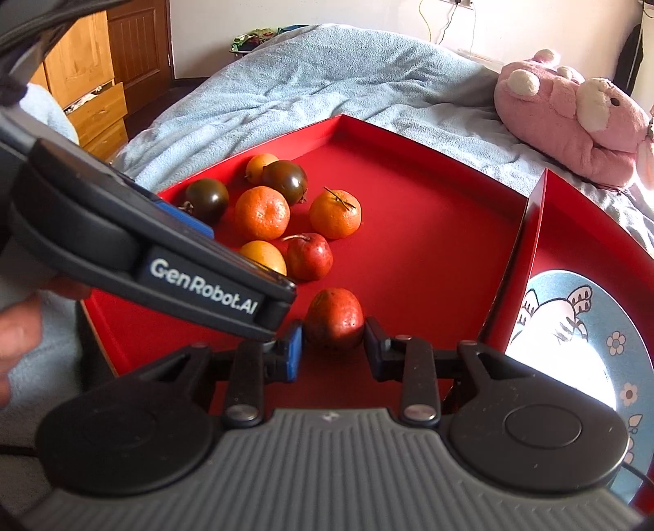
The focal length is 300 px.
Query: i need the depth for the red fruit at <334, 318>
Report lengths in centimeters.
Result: 13.4 cm
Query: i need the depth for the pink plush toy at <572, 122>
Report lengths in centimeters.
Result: 40.4 cm
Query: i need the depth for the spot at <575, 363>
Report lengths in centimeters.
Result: 17.5 cm
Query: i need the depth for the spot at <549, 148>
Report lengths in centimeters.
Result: 44.9 cm
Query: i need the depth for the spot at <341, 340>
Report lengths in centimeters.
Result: 13.3 cm
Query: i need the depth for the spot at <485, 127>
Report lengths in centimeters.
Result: 50.5 cm
